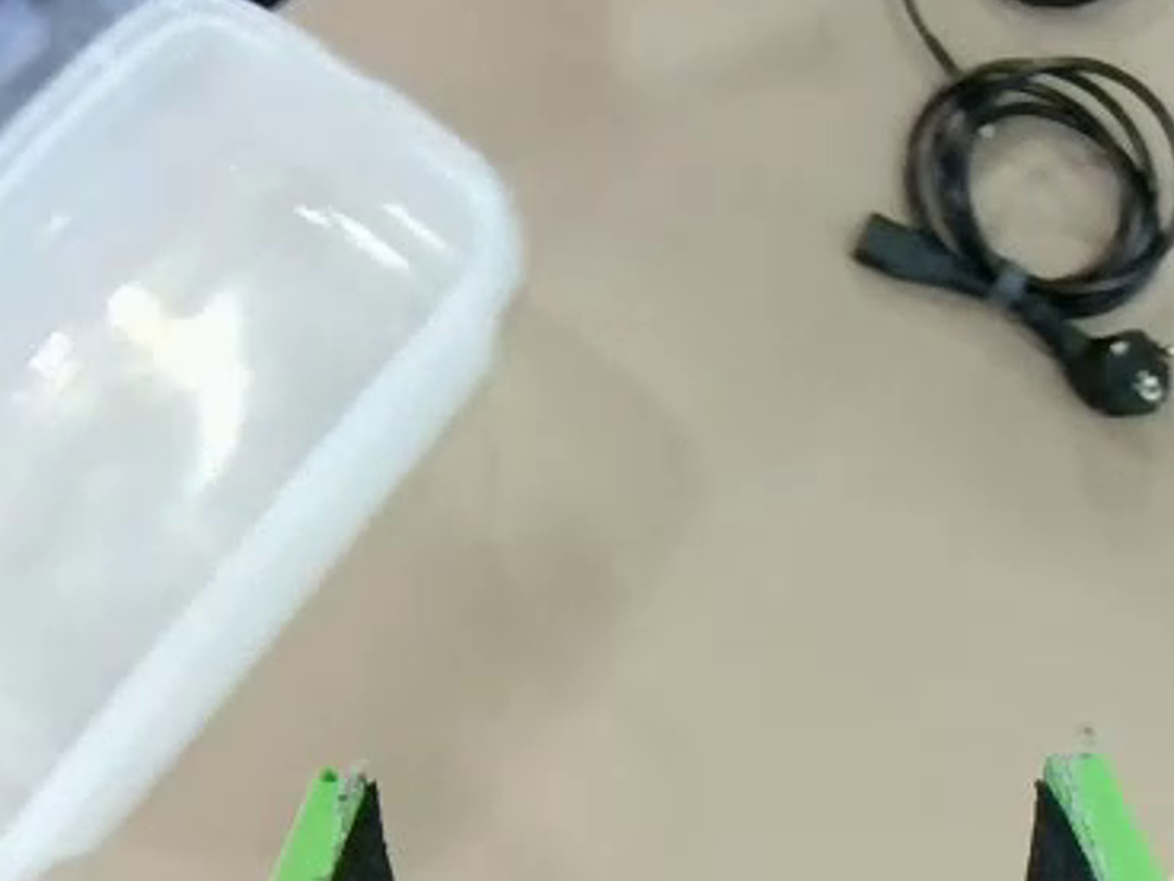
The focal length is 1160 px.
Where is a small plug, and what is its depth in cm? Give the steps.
Position in the image: (1121, 375)
Edge pixels: (1116, 333), (1116, 416)
Size in the image = 416 − 333 = 83 px
Real size ≈ 3.5 cm
Distance = focal length × real size / size in the image = 1160 × 3.5 / 83 = 48.9 cm
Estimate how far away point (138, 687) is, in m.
0.342
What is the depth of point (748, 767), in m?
0.452
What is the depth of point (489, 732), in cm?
45.2
